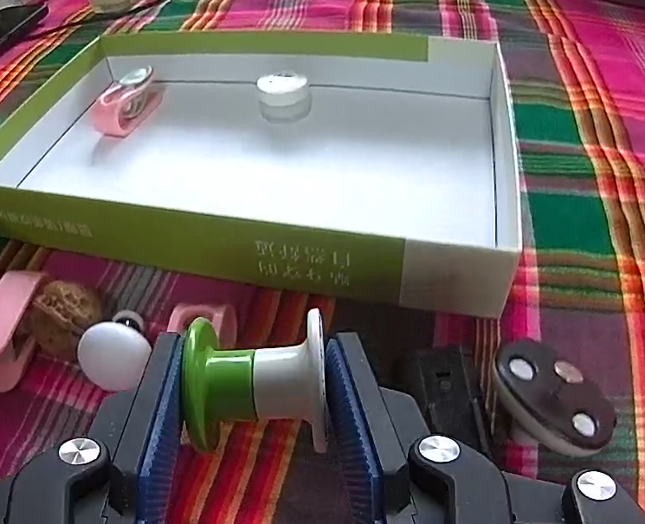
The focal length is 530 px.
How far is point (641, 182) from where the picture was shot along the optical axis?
22.6cm

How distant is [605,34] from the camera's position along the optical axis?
13.25 inches

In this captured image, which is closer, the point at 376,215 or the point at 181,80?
the point at 376,215

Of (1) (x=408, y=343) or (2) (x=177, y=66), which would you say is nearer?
(1) (x=408, y=343)

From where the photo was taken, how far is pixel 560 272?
197 mm

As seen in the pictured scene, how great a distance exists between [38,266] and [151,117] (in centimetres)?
11.4

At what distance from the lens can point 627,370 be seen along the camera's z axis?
0.166 m

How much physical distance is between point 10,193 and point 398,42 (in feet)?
0.666

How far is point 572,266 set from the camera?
0.198 m

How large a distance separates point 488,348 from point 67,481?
0.478 ft

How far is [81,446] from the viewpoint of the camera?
75mm

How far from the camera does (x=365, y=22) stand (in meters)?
0.352

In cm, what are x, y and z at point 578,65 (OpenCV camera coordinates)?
(17.0, -12.1, 30.0)

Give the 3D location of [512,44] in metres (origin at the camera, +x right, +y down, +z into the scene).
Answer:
(0.132, -0.142, 0.324)

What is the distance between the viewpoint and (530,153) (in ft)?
0.806

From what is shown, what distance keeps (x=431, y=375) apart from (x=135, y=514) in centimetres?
10.2

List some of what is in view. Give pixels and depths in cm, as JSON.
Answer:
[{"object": "green-and-white spool", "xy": [253, 384], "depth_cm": 11.2}]

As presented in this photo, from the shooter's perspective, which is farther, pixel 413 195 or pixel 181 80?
pixel 181 80
